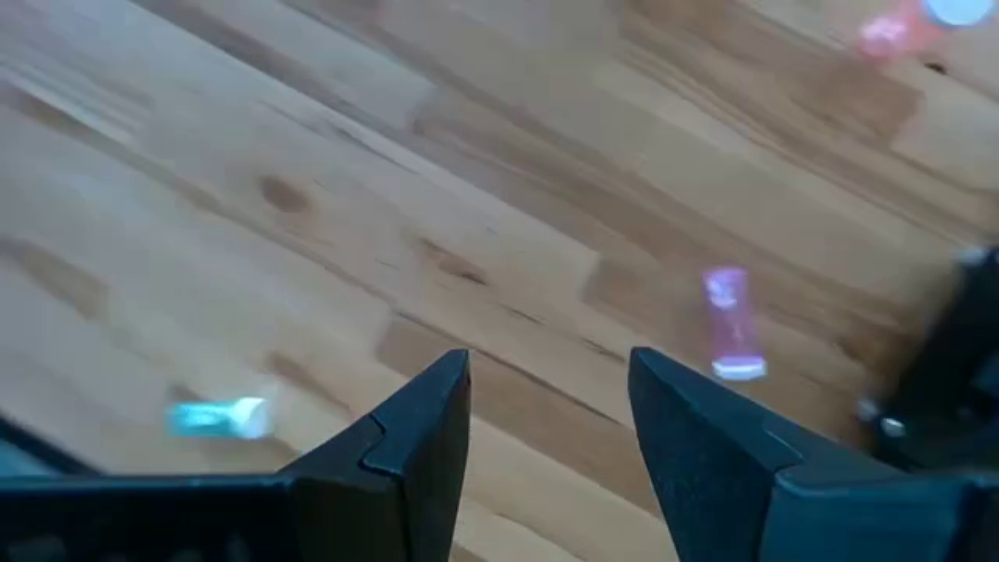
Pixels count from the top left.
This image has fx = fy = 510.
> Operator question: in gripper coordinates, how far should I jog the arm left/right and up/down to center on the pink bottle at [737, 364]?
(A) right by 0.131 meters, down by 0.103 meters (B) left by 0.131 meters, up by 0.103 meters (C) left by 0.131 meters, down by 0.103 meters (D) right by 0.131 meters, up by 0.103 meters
(A) right by 0.131 meters, down by 0.103 meters
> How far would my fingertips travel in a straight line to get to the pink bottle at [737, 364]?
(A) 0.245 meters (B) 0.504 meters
(A) 0.245 meters
